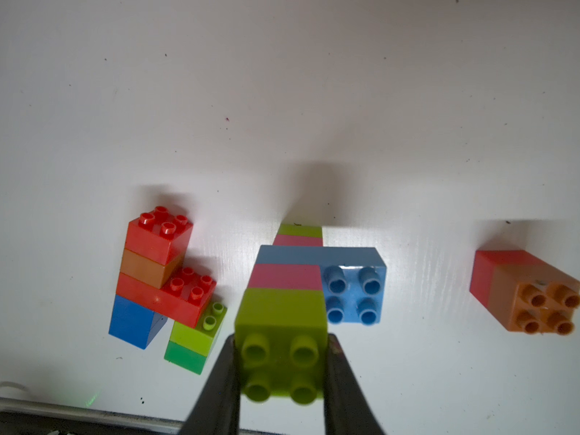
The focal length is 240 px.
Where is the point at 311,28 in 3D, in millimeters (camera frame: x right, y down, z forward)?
(13, -107, 148)

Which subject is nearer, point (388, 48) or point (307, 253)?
point (307, 253)

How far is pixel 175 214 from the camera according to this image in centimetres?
18.6

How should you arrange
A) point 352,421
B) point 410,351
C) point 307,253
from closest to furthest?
point 352,421 < point 307,253 < point 410,351

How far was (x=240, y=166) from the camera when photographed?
172mm

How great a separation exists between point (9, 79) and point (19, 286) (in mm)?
164

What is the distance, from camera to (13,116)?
172 millimetres

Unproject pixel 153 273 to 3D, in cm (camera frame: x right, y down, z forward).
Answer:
(-9.7, 3.7, 17.0)

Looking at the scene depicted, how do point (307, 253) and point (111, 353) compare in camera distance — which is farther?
point (111, 353)

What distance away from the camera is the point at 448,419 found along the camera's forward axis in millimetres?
217

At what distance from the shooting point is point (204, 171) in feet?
0.573

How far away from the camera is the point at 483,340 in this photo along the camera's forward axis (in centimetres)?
19.5

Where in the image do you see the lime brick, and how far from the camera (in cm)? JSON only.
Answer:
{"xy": [281, 313], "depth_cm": 8.4}

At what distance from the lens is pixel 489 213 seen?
0.170 meters

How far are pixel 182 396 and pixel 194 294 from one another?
12.9 cm

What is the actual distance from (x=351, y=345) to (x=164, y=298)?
0.151 meters

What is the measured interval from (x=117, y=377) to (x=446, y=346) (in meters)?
0.299

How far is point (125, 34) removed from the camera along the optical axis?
154 millimetres
